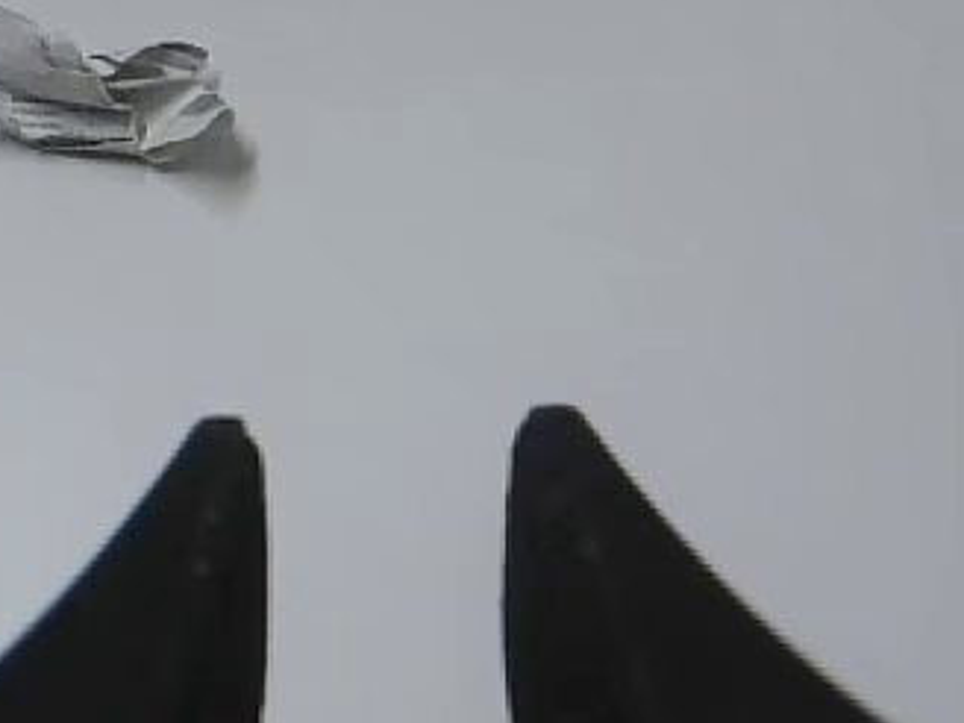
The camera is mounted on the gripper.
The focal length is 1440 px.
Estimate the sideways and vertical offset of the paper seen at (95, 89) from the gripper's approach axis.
7.8 cm to the left, 5.8 cm down
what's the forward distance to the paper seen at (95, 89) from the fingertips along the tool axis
28.5 cm
